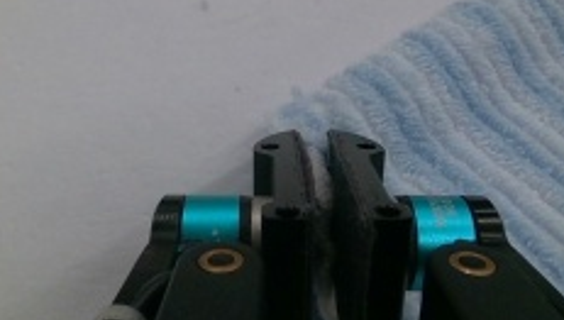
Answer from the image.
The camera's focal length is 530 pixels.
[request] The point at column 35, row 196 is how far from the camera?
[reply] About 10.9cm.
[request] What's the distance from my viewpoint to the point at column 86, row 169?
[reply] About 11.4cm.
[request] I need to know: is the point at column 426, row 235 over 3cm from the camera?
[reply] Yes.
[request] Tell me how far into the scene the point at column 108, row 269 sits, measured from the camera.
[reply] About 10.3cm.
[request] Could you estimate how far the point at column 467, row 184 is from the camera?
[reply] About 10.7cm.
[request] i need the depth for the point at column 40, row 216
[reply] About 10.7cm.
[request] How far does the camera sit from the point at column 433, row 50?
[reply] About 12.6cm.
